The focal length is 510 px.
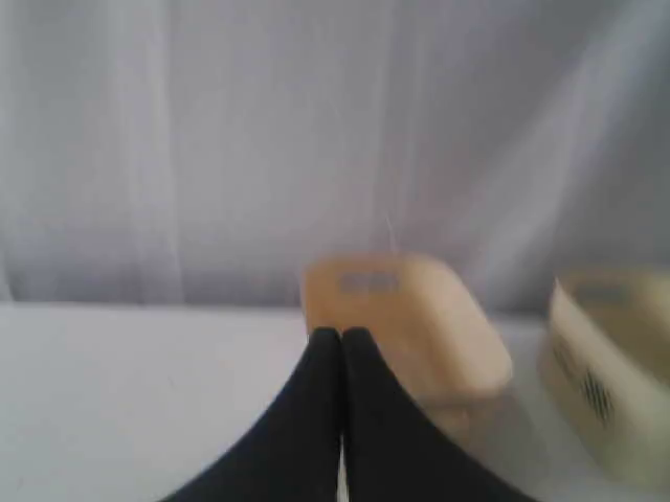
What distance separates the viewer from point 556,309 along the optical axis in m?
0.60

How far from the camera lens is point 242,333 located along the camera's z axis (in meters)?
0.73

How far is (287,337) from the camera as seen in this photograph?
2.389 feet

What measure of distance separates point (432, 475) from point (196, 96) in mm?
655

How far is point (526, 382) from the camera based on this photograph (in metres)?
0.67

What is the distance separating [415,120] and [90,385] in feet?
1.66

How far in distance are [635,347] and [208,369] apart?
0.53m

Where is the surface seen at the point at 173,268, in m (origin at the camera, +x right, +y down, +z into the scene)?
(-0.236, 0.060, 0.764)

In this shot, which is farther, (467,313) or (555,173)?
(555,173)

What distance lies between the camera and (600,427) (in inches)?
20.41

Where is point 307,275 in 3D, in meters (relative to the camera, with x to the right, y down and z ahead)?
(-0.029, 0.054, 0.583)

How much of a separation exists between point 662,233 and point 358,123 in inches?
17.48

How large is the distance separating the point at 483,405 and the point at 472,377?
0.06 metres

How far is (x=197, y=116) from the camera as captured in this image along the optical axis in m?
0.67

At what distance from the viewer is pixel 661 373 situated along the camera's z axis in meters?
0.62

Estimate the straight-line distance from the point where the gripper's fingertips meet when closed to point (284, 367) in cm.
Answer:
57.0

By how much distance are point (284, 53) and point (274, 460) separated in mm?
620

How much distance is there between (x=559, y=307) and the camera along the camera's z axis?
59.7cm

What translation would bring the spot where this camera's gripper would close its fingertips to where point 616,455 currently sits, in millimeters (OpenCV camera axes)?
(266, 184, 374)

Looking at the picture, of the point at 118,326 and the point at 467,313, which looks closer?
the point at 467,313

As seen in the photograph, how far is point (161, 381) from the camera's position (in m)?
0.62

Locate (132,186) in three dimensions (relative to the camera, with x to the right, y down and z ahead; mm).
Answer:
(-276, -57, 713)

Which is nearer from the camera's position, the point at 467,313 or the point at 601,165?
the point at 467,313

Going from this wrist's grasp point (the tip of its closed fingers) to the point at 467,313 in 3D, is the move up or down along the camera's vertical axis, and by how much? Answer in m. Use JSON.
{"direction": "down", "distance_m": 0.060}

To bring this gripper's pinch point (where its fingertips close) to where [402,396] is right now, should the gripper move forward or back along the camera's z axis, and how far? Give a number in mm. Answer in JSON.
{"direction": "back", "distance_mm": 34}
